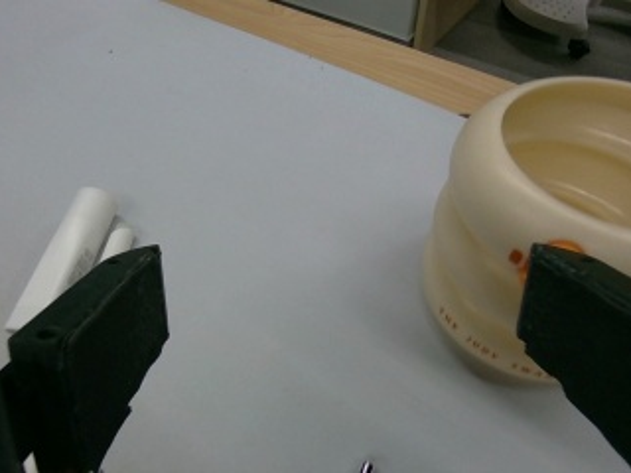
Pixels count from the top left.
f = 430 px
Looking at this photo, what's the depth of the cup near (576, 215)?
Options: 4 cm | 13 cm | 7 cm | 23 cm
=> 13 cm
What's the range from the camera to the spot at pixel (389, 426)?
Options: 4 cm | 2 cm | 9 cm | 19 cm
=> 19 cm
Say the depth of the spot at pixel (42, 397).
Options: 11 cm | 6 cm
=> 6 cm
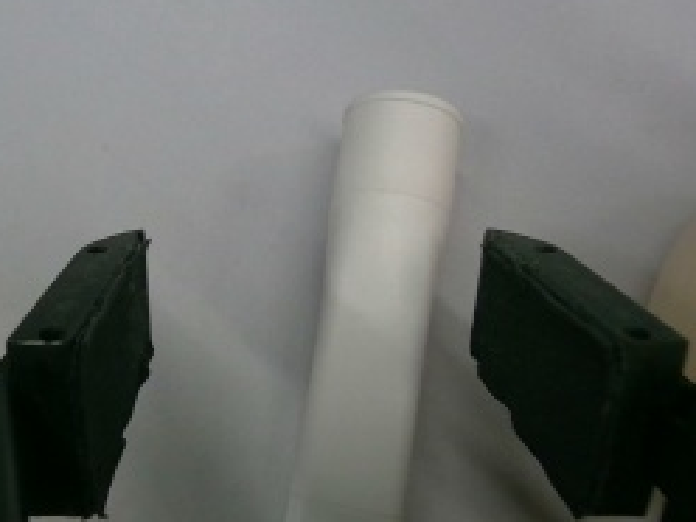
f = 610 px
Looking at this photo, what's the depth of the white tube near (383, 318)?
Options: 11 cm | 22 cm
=> 11 cm
What's the range from the camera to the spot at pixel (383, 427)?
Options: 11 cm | 7 cm
=> 11 cm
Say the depth of the spot at pixel (686, 82).
Options: 15 cm | 8 cm | 61 cm | 31 cm
=> 15 cm
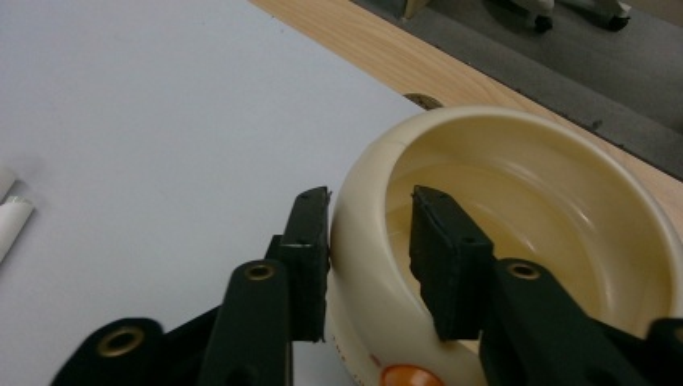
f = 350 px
Looking at this photo, what's the depth of the spot at pixel (614, 65)?
Options: 135 cm | 96 cm
=> 135 cm
What's the range from the camera to the spot at pixel (258, 277)?
Options: 7 cm | 4 cm
=> 7 cm
Say the depth of the cream bowl near (516, 185).
Options: 16 cm | 11 cm
=> 16 cm
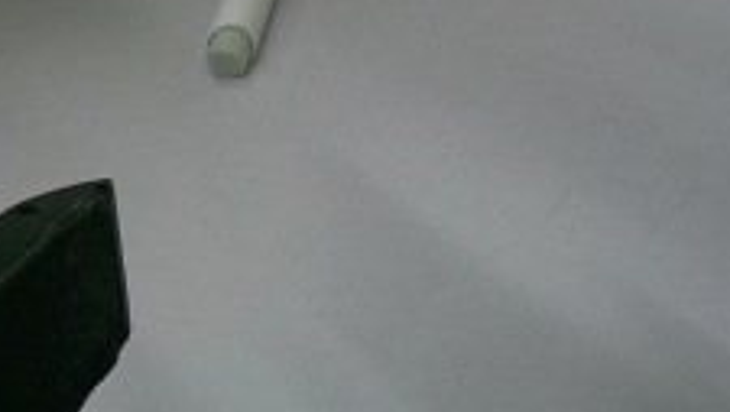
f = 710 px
Looking at this photo, what's the depth of the spot at pixel (562, 147)?
Options: 24 cm | 15 cm
=> 15 cm
What's the range from the camera to the spot at pixel (712, 128)?
Options: 9 cm | 14 cm | 40 cm | 24 cm
=> 14 cm
Say the depth of the spot at pixel (397, 180).
Options: 15 cm | 94 cm | 28 cm | 51 cm
=> 15 cm
